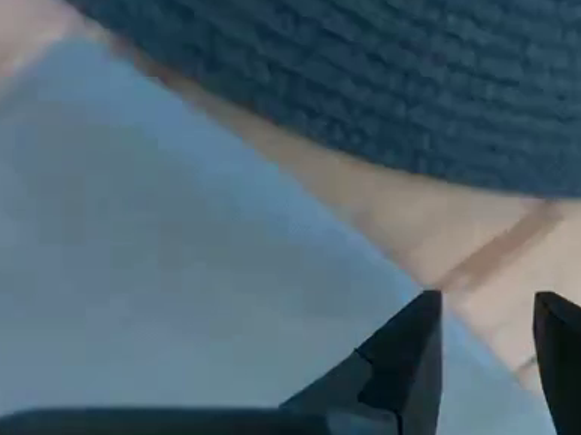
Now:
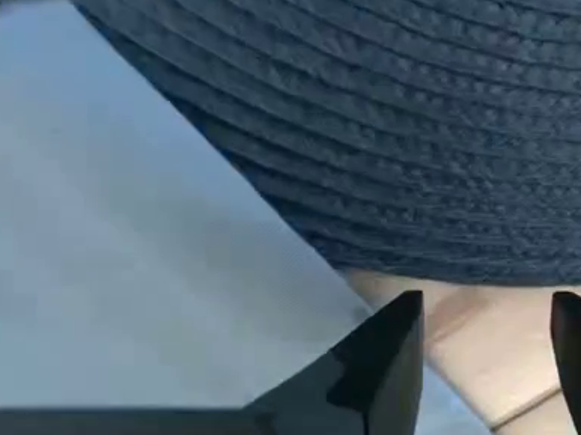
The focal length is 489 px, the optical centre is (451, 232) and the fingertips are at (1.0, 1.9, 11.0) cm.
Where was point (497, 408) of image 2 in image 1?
[518, 355]
